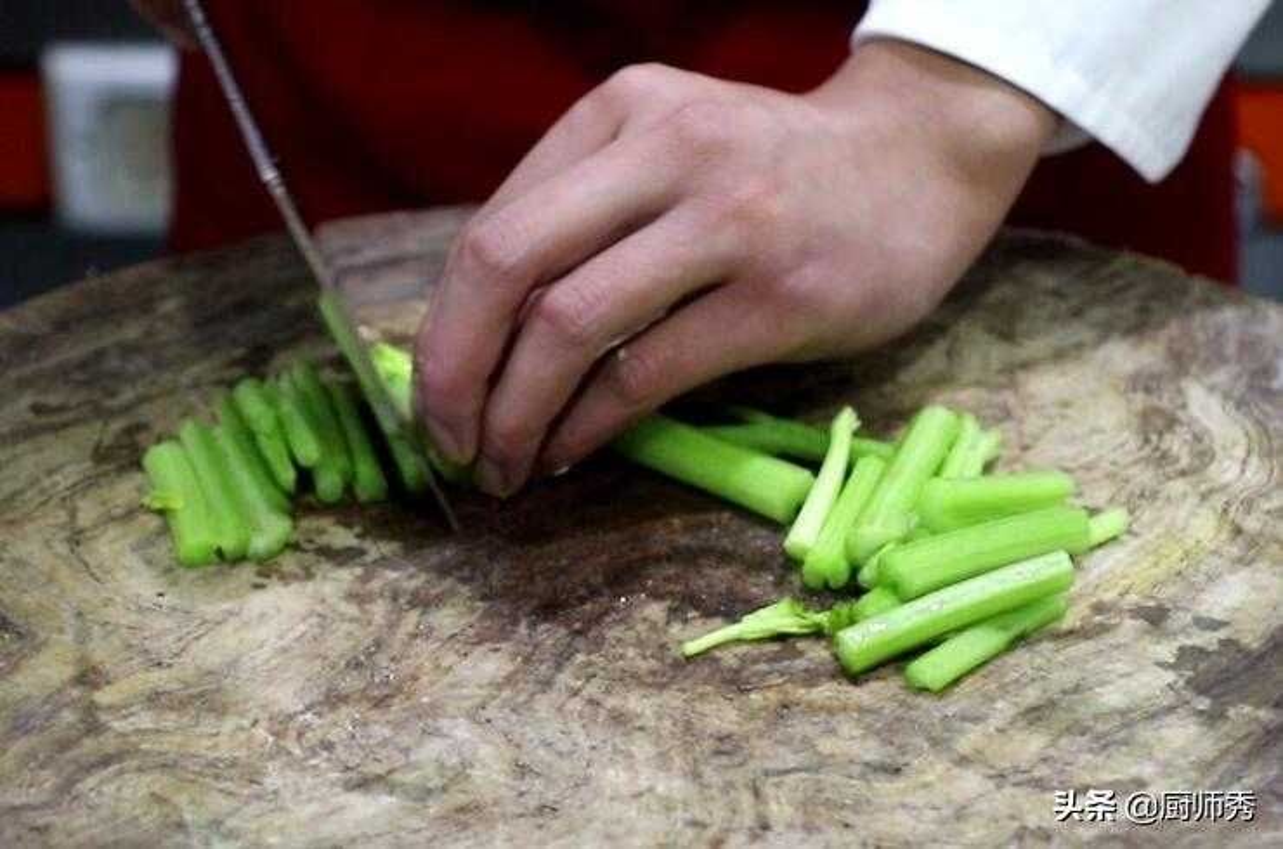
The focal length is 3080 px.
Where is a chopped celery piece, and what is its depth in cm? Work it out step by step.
Pixel: (950, 610)
Opposite edges: (838, 654), (1072, 563)
Span in the image = √((1072 - 838)² + (654 - 563)²) = 251 px
Real span ≈ 6.5 cm
Distance from the camera = focal length × real span / span in the image = 3080 × 6.5 / 251 = 79.8 cm
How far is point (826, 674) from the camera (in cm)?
79.6
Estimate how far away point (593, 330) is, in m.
0.821
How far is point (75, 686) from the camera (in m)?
0.786
